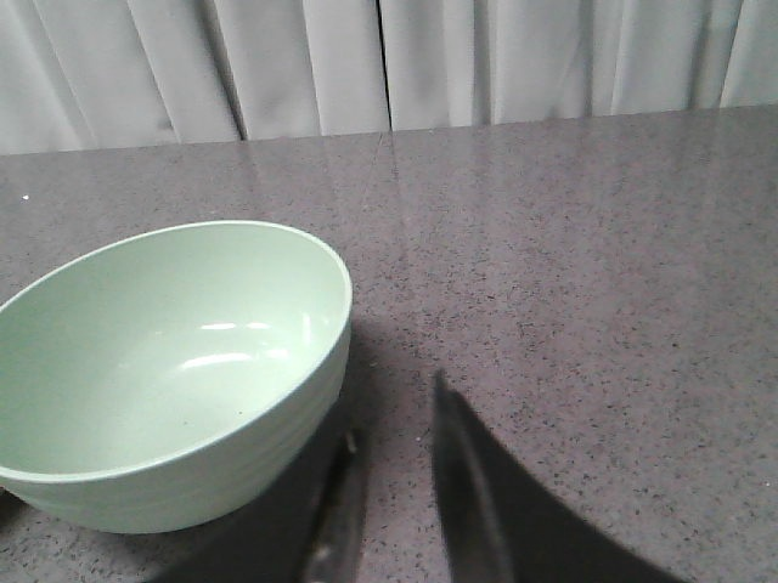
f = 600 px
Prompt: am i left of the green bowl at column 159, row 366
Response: No

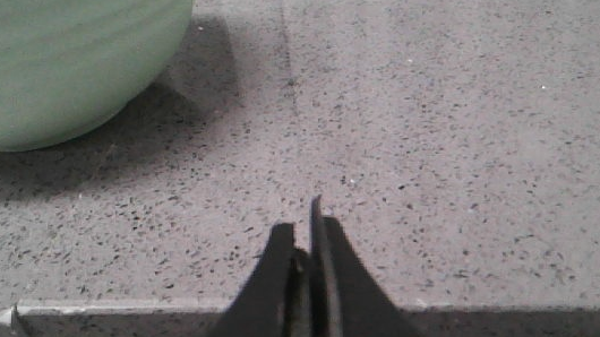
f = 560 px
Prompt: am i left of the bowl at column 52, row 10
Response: No

